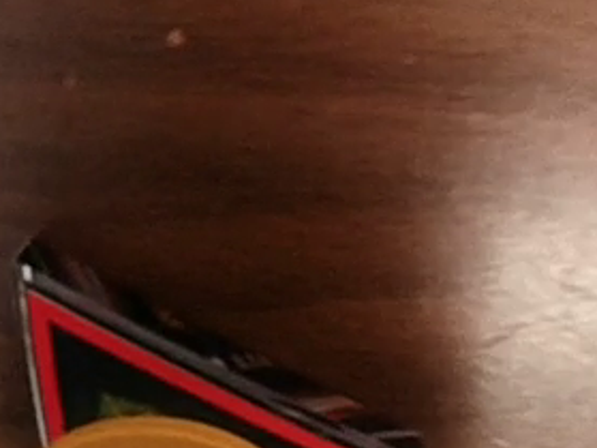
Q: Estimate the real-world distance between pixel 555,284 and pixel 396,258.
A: The distance is about 2.6 centimetres.
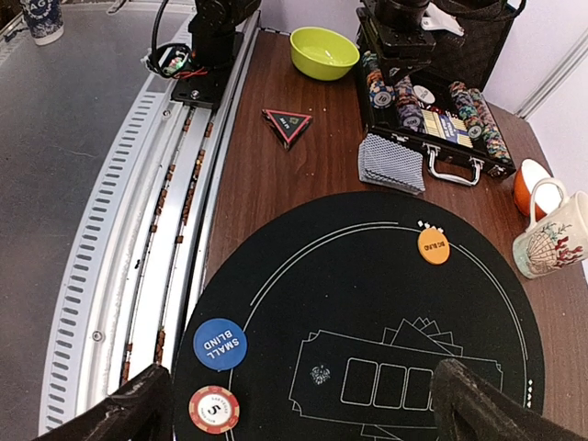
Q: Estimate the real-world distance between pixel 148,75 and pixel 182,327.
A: The distance is about 35.2 centimetres.
